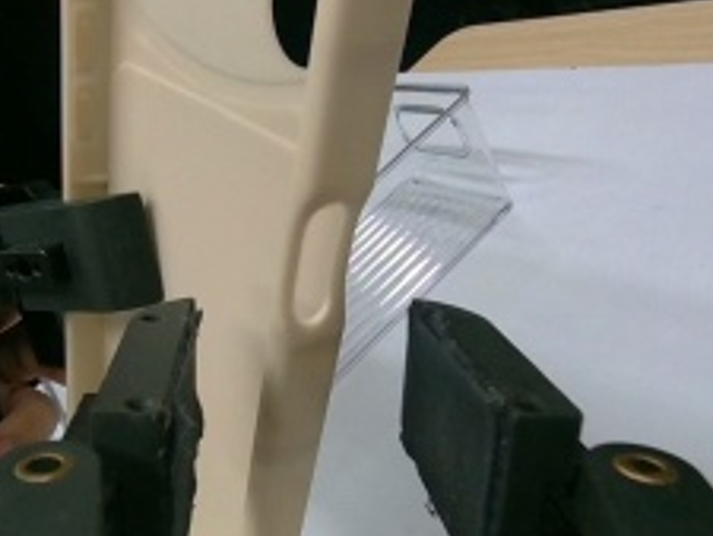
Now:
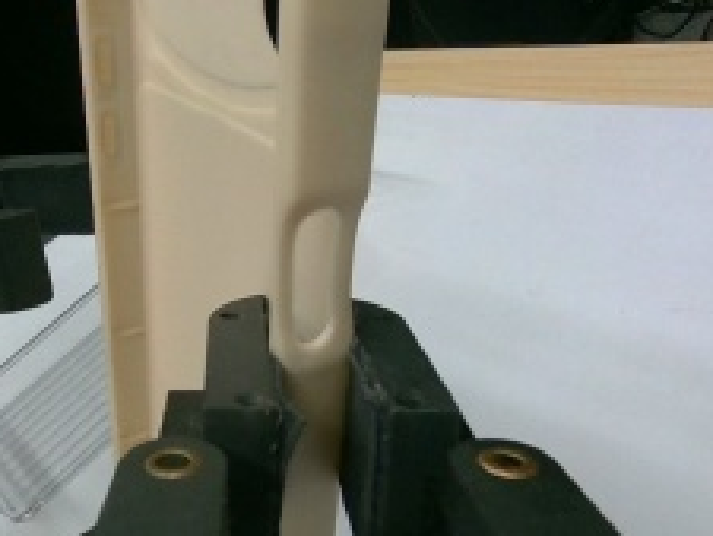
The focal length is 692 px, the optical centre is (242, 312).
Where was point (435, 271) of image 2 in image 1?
[614, 263]
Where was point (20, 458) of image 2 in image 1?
hidden
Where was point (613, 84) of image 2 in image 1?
out of view
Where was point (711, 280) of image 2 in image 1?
out of view
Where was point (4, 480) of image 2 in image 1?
hidden
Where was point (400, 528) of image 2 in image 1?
on the gripper
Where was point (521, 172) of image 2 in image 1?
out of view
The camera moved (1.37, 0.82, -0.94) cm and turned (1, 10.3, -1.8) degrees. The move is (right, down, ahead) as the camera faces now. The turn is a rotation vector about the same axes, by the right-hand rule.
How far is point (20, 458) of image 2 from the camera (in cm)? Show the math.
Same point in image 1: hidden, so can't triangulate
Depth: about 36.7 cm
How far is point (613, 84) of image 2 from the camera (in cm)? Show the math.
Same point in image 1: out of view, so can't triangulate
Depth: about 41.8 cm
